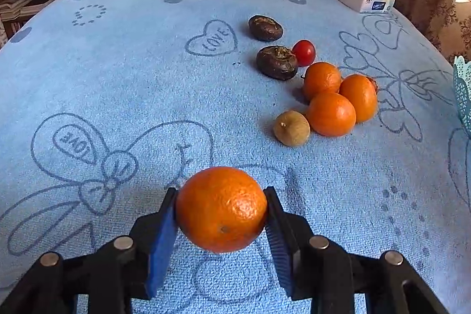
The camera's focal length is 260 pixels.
width check, the orange seen at (220, 205) vs 8 centimeters: is it wider
no
Let me know the depth of the orange seen at (220, 205). Roughly is fine.
Estimated at 10 centimeters.
